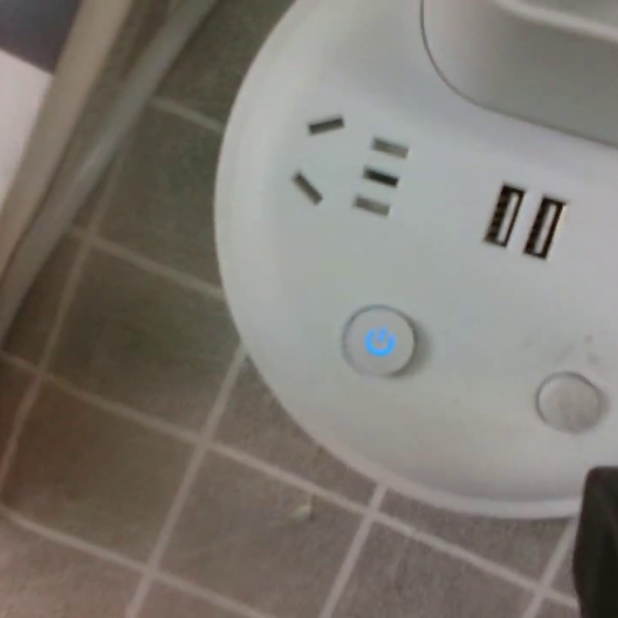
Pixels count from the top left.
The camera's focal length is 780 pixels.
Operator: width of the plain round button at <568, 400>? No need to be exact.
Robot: around 15 millimeters
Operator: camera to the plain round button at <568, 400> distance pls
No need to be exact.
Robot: around 169 millimeters
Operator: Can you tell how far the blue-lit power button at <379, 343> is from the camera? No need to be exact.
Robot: around 169 millimeters
